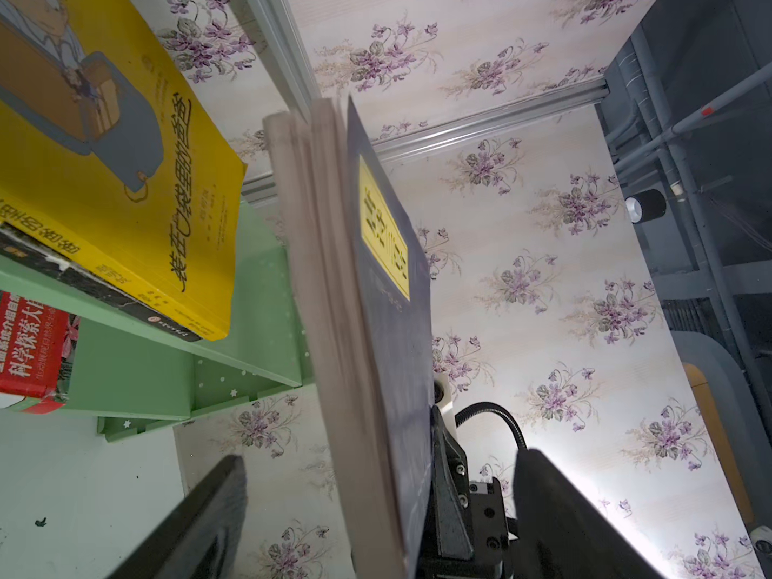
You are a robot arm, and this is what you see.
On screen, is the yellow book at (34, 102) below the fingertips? No.
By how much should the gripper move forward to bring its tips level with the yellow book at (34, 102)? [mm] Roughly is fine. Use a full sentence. The fingertips would draw even with the yellow book after a forward move of 85 mm.
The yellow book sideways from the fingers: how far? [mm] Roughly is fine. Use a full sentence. With respect to the gripper tips, the lateral displacement of the yellow book is 131 mm to the left.
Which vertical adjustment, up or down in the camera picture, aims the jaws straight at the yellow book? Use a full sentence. To face the yellow book head-on, the arm should shift in its camera frame up.
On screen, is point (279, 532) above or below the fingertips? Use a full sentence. Point (279, 532) appears below the fingertips in the frame.
